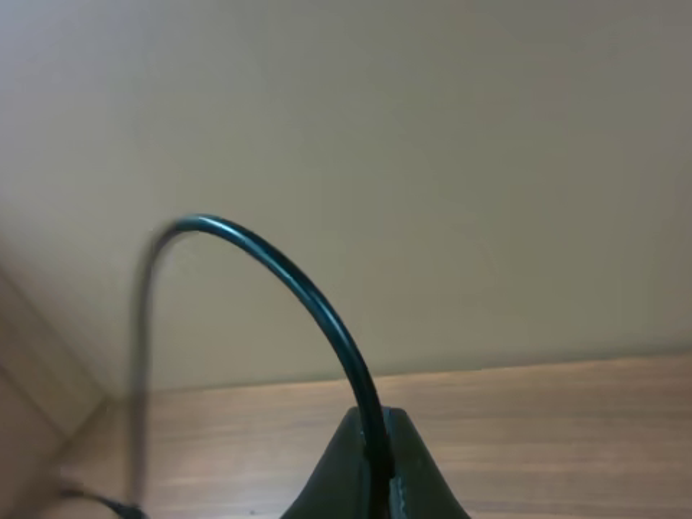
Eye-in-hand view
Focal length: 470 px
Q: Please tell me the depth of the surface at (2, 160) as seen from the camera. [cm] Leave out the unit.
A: 75.1
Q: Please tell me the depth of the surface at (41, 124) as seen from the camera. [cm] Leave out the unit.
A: 69.3
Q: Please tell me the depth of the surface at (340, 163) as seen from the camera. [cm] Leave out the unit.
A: 60.5
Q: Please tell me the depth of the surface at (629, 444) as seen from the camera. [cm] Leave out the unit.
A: 53.6
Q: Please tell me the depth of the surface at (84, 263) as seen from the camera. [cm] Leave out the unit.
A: 83.3
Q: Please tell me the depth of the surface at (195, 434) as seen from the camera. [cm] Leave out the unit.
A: 84.2
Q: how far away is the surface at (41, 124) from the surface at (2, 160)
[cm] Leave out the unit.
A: 11.7
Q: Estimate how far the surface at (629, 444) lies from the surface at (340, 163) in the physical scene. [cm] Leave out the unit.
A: 49.5
